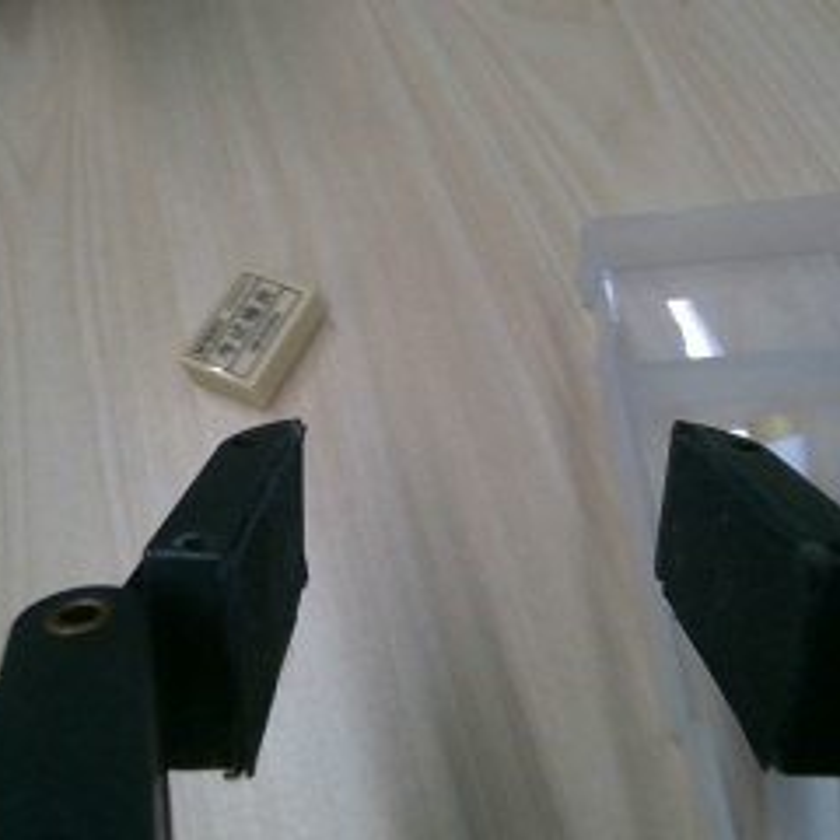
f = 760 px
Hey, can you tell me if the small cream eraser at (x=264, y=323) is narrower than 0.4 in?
no
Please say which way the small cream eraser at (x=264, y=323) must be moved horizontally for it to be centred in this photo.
right
